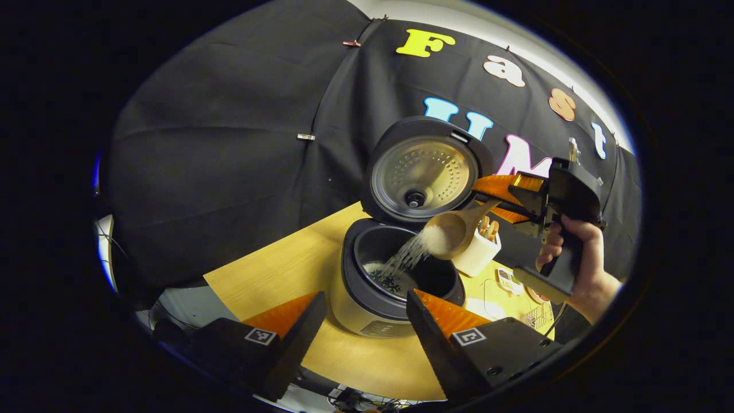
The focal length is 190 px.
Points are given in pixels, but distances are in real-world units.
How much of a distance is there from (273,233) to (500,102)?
4.611 ft

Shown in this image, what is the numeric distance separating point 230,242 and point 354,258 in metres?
0.77

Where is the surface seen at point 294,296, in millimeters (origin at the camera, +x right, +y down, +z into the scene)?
(-144, 193, 309)

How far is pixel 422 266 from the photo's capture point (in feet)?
1.25

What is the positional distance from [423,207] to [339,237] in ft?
0.93

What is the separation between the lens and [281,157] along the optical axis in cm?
75.8

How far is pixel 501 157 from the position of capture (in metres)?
0.62

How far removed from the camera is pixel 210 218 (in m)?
0.55

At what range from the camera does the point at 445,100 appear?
2.072 ft

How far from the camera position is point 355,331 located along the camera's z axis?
0.24 meters

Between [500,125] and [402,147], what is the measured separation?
2.272 ft

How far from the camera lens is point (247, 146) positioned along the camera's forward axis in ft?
1.87

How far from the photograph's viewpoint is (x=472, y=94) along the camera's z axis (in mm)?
562

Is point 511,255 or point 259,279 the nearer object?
point 259,279

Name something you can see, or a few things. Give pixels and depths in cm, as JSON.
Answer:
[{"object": "table", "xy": [275, 269], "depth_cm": 35.3}, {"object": "open rice cooker", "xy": [395, 275], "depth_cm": 39.2}]

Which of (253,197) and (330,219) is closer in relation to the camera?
(330,219)

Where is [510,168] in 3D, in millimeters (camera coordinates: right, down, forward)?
(652, -215, 619)

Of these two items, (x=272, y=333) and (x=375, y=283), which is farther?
(x=375, y=283)
